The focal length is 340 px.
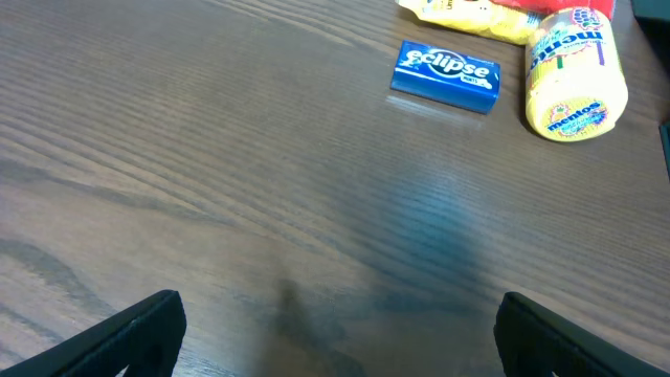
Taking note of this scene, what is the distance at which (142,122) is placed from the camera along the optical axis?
0.743ft

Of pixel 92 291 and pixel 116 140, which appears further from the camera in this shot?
pixel 116 140

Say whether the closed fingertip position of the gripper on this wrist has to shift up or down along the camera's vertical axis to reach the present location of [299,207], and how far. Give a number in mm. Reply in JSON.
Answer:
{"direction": "up", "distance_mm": 23}

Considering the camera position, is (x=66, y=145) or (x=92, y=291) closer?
(x=92, y=291)

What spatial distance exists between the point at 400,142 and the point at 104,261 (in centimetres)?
19.1

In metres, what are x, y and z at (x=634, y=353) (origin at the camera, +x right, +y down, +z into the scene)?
(0.158, 0.087, 0.180)

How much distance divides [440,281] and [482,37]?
23.5 centimetres

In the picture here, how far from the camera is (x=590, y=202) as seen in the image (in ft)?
0.74

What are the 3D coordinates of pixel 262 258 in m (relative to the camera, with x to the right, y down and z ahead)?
(-0.042, 0.038, 0.188)

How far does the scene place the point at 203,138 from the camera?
224 millimetres

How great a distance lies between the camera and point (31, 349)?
0.16 metres

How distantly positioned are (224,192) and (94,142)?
0.09 m

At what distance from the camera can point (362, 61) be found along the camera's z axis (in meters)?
0.28

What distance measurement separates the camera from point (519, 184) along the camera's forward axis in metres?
0.23

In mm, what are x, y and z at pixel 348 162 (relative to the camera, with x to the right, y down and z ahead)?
(7, -17, 224)

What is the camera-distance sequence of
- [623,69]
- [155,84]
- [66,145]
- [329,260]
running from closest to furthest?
[329,260], [66,145], [155,84], [623,69]

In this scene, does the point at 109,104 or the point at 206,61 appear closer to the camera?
the point at 109,104

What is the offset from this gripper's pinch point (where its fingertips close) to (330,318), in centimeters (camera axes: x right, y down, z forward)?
(-0.3, 3.3, 8.0)

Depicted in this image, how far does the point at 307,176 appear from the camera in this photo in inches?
8.52

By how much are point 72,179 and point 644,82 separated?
1.472ft

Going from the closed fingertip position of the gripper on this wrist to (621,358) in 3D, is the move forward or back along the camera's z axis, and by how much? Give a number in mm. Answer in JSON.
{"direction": "back", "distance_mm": 36}

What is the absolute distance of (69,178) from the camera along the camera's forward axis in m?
0.20

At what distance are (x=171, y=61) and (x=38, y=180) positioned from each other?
0.12 meters

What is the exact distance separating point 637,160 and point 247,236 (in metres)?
0.28

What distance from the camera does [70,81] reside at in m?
0.24

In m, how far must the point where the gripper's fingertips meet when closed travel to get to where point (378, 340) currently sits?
0.09

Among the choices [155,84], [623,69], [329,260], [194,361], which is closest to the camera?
[194,361]
